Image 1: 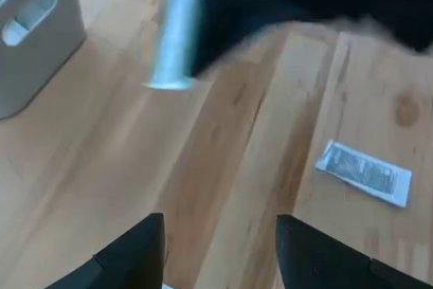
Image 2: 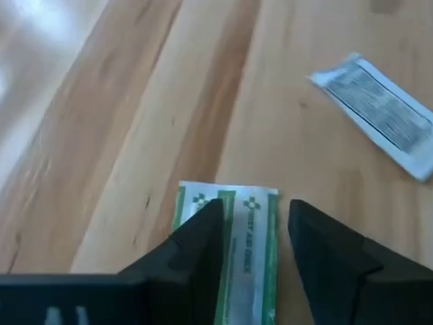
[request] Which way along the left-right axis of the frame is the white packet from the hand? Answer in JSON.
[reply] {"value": "right"}
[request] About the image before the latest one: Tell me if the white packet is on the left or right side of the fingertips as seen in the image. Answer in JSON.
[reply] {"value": "right"}
